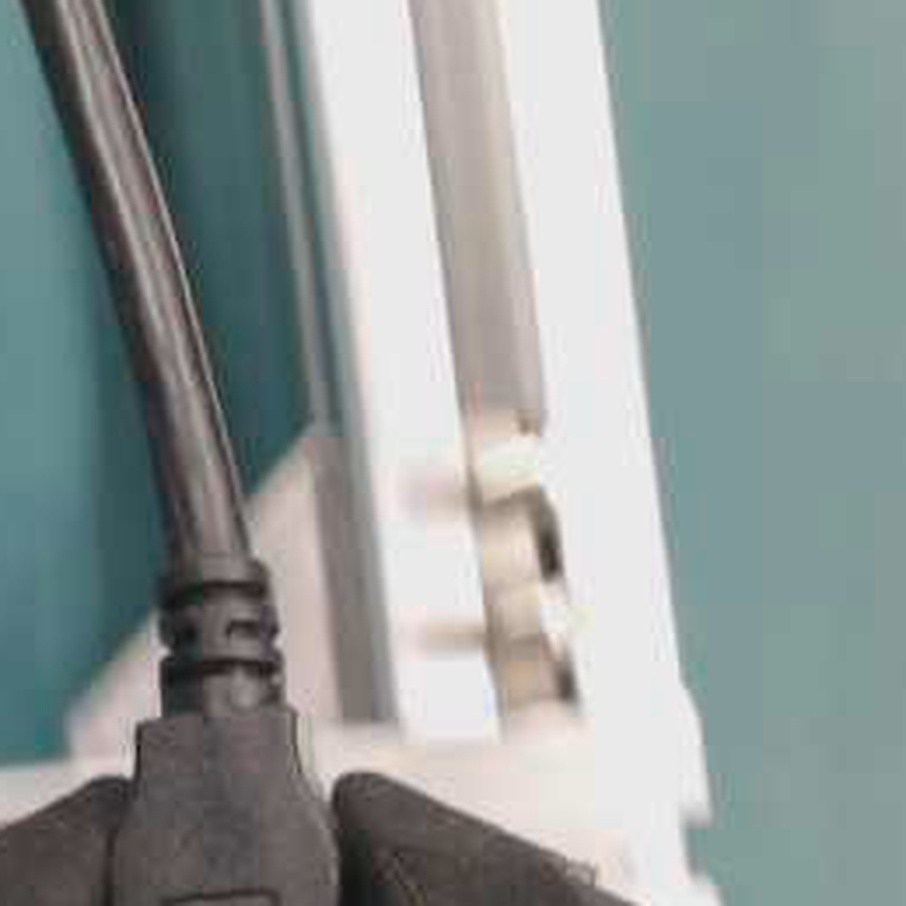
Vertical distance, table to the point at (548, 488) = 30 millimeters
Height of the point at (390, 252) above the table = 24 millimeters
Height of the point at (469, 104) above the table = 22 millimeters
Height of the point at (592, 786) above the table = 31 millimeters
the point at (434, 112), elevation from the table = 22 millimeters
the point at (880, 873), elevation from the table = 0 millimeters
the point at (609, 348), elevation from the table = 27 millimeters
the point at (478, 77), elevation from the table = 22 millimeters
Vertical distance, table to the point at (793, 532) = 0 millimeters
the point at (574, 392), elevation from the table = 28 millimeters
